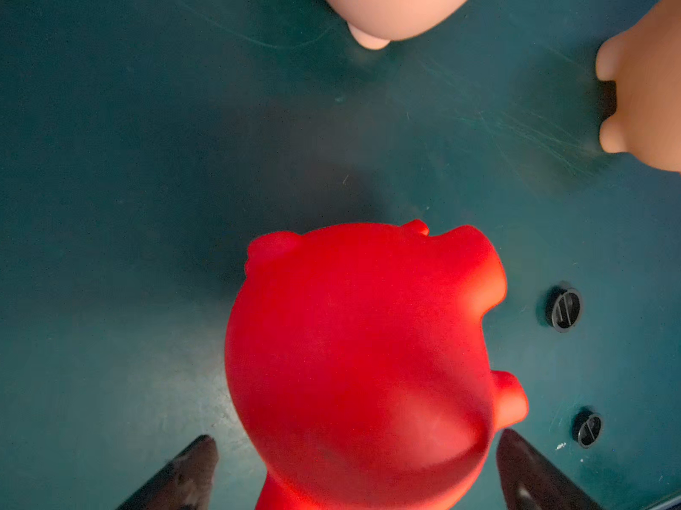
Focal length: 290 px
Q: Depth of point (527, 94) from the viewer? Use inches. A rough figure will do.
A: Approximately 8 in.
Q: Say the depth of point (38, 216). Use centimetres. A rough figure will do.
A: Approximately 13 cm.
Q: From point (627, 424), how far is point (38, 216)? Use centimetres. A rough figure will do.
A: Approximately 50 cm.
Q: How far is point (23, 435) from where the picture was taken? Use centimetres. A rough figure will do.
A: Approximately 14 cm.
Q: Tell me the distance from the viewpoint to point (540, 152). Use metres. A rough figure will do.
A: Approximately 0.20 m.
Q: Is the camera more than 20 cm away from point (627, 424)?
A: Yes.
